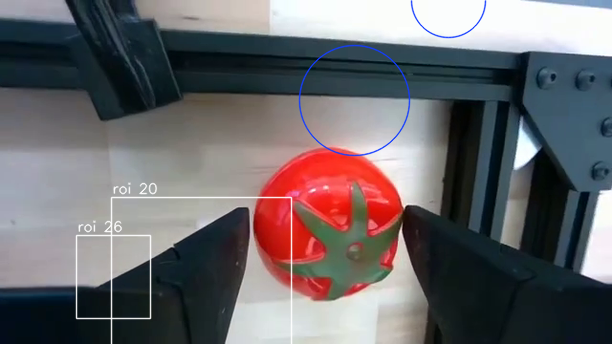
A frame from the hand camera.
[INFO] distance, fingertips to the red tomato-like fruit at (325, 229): 0.010 meters
